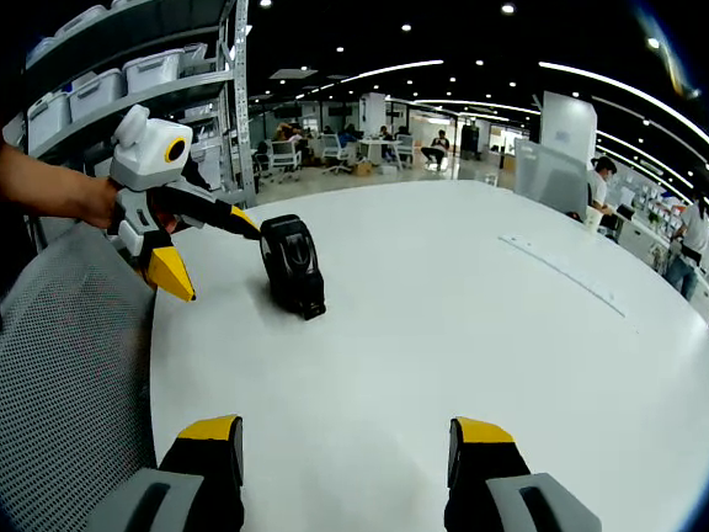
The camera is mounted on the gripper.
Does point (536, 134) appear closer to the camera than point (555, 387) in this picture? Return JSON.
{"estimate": false}

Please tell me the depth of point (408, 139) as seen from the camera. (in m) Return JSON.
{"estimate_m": 4.766}

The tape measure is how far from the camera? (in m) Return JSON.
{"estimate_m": 0.248}

